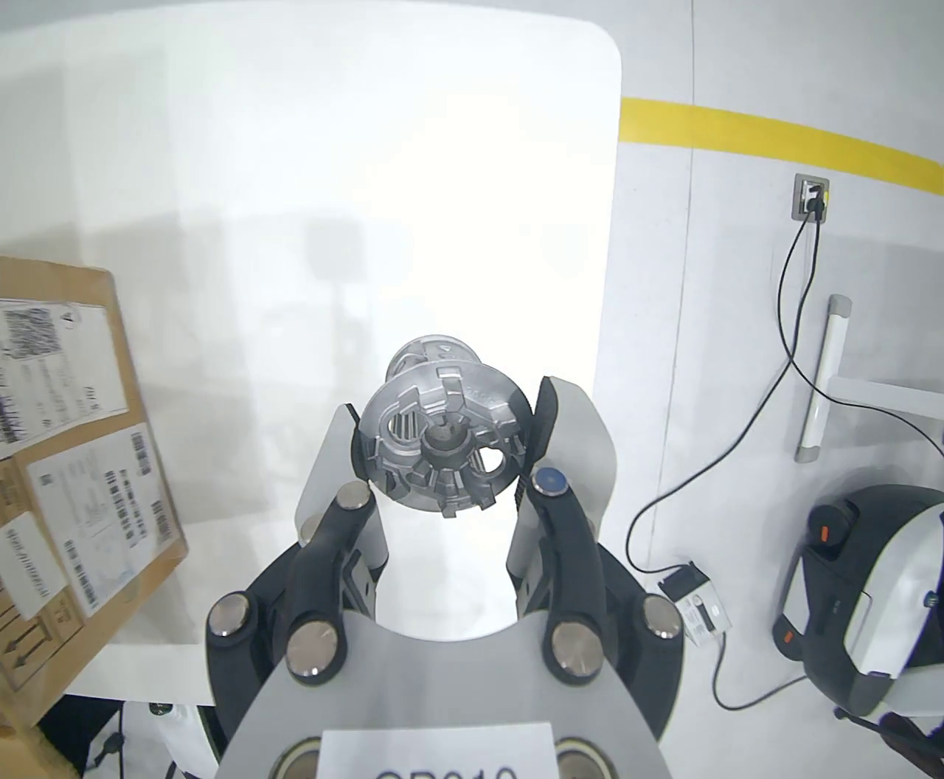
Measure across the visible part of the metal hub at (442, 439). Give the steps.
True span ≈ 5.1 cm
Opposite edges: (405, 505), (485, 364)
Span in the image = √((485 - 405)² + (505 - 364)²) = 162 px
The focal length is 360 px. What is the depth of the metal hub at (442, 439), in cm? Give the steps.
Distance = focal length × true span / span in the image = 360 × 5.1 / 162 = 11.3 cm
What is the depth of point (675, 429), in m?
0.919
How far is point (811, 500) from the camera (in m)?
1.019
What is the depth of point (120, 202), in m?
0.226
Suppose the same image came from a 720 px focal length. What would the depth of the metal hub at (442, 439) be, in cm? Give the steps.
Distance = focal length × true span / span in the image = 720 × 5.1 / 162 = 22.7 cm
